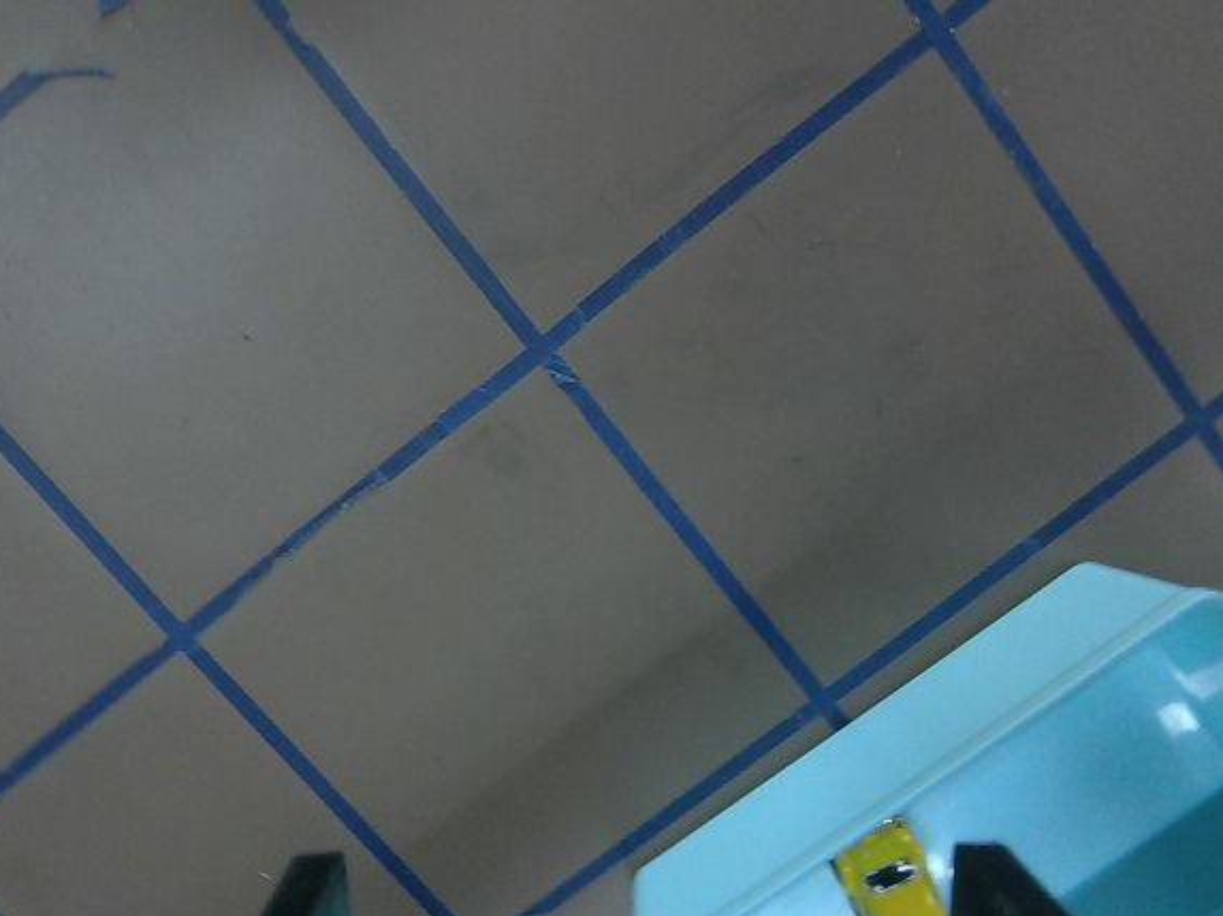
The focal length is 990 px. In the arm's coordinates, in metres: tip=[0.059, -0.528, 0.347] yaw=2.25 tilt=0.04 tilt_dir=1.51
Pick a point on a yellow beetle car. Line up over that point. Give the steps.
Yellow beetle car: at (886, 880)
Where the gripper would land: (574, 530)
Offset right in the picture ~ 0.156 m
Offset up in the picture ~ -0.182 m
Picture right, in the arm's axes = (cos(yaw), sin(yaw)) = (cos(2.25), sin(2.25)) = (-0.628, 0.778)
Picture up, in the arm's axes = (-sin(yaw), cos(yaw)) = (-0.778, -0.628)
Move = offset right * picture right + offset up * picture up = 0.156 * (-0.628, 0.778) + (-0.182) * (-0.778, -0.628) = (0.044, 0.236) m
Goal = tip + move = (0.059, -0.528) + (0.044, 0.236) = (0.103, -0.292) m
Length of the move = sqrt(0.044**2 + 0.236**2) = 0.240 m
Lined up to begin with (within 0.02 m)? 0.240 >= 0.02, so no
